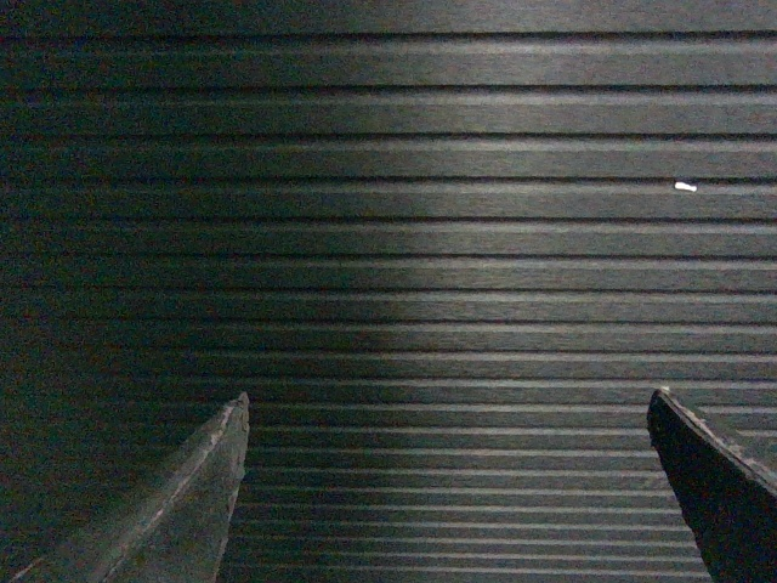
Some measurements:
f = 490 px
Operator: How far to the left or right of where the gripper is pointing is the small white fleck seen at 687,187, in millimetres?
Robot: right 146 mm
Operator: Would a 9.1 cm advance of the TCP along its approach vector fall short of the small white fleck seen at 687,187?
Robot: yes
